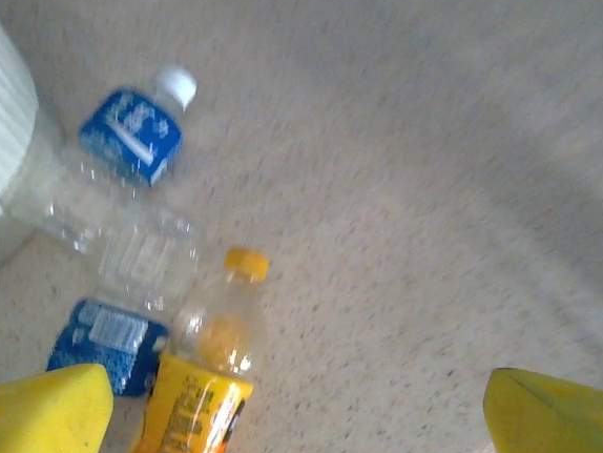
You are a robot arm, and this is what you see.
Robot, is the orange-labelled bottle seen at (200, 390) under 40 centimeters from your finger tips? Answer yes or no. yes
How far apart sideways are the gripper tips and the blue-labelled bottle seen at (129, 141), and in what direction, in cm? left 11.6 centimeters
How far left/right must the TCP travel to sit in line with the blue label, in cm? left 10.9 centimeters
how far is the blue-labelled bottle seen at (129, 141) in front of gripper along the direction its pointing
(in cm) roughly 20.9 centimeters
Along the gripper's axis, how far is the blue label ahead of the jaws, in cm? roughly 11.3 centimeters
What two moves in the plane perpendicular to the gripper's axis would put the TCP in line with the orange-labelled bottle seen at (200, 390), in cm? left 5.5 centimeters, down 11.0 centimeters
